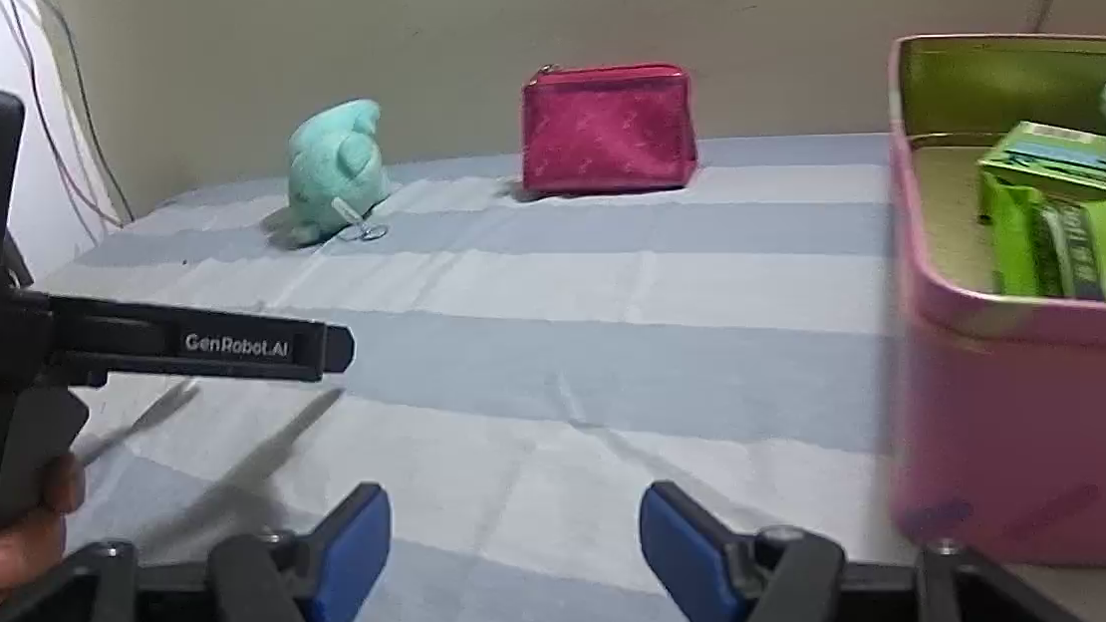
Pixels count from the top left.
<question>Set the gripper width for the magenta purse: how wide is it?
(A) 0.101 m (B) 0.353 m (C) 0.189 m</question>
<answer>(A) 0.101 m</answer>
<question>Which one is farther, camera-wise: the teal plush toy or the pink tin box?
(A) the teal plush toy (B) the pink tin box</question>
<answer>(A) the teal plush toy</answer>
<question>Please determine how far apart the pink tin box located at (1051, 431) and the teal plush toy located at (337, 164) are.
(A) 0.242 m (B) 0.417 m (C) 0.140 m</question>
<answer>(B) 0.417 m</answer>
